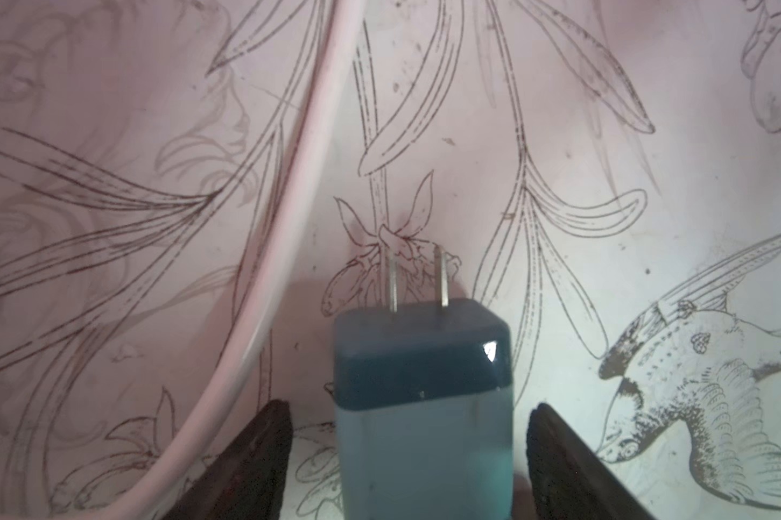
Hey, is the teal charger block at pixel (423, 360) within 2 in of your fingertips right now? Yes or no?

Yes.

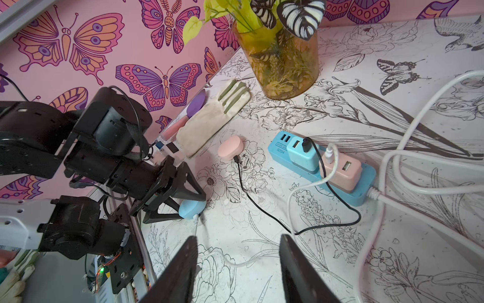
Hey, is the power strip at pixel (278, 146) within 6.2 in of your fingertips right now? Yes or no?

No.

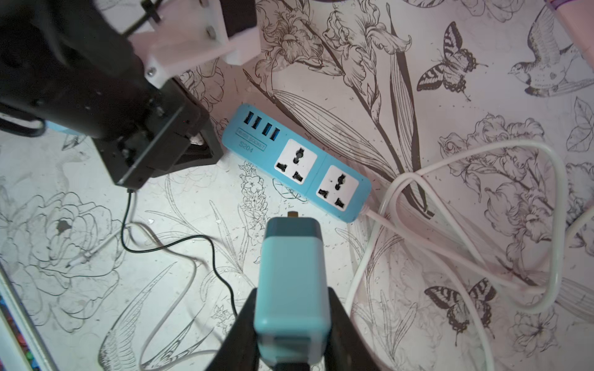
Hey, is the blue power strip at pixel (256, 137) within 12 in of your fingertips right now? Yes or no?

Yes.

